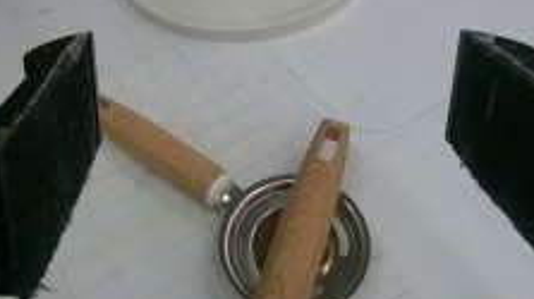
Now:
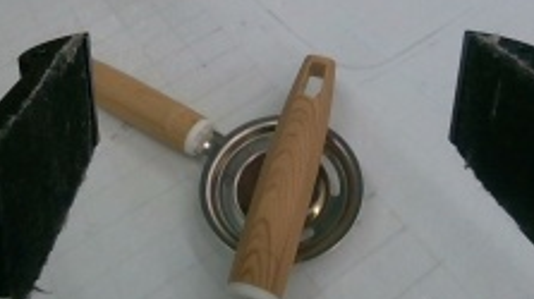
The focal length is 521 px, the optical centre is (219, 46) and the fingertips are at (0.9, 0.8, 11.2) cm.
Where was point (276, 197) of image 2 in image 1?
[290, 255]
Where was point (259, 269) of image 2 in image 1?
out of view
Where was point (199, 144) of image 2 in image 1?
[219, 197]
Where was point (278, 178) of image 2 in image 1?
[293, 237]
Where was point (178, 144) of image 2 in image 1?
[200, 196]
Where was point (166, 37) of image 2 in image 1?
[191, 88]
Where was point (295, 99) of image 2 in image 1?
[311, 162]
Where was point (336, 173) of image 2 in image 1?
[346, 234]
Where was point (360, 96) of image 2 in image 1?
[371, 159]
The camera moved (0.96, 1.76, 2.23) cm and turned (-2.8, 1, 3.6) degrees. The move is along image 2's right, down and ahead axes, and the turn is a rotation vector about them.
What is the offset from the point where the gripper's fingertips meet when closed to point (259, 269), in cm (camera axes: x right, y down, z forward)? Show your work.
In image 1: out of view, so can't triangulate
Depth ≈ 18.9 cm
Right of the camera = (x - centre x) · depth / focal length = (259 - 219) · 18.9 / 521 = 1.5 cm
Down from the camera = (y - centre y) · depth / focal length = (269 - 46) · 18.9 / 521 = 8.1 cm
Offset = (right, down, depth) - fingertips = (1.5, 8.1, 18.9) - (0.9, 0.8, 11.2) = (0.6, 7.3, 7.7) cm
Is that point where the fingertips would close? no
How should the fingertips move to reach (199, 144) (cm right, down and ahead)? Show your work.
In image 1: (219, 197)
Lens distortion: small
Corrected for the turn = (219, 197) rotated by (2.8, -1, -3.6) degrees = (219, 170)
Shift in y = 170 - 144 = 26 px
Pixels from centre = 170 - 46 = 124 px
Depth = (focal length · move down - pixels from centre · move ahead) / shift = (521 · 1.76 - 124 · 2.23) / 26 = (916.96 - 276.52) / 26 = 640.44 / 26 = 24.6 cm
Right of the camera = (x - centre x) · depth / focal length = (199 - 219) · 24.6 / 521 = -0.9 cm
Down from the camera = (y - centre y) · depth / focal length = (144 - 46) · 24.6 / 521 = 4.6 cm
Offset = (right, down, depth) - fingertips = (-0.9, 4.6, 24.6) - (0.9, 0.8, 11.2) = (-1.8, 3.8, 13.4) cm
Is that point where the fingertips would close? no
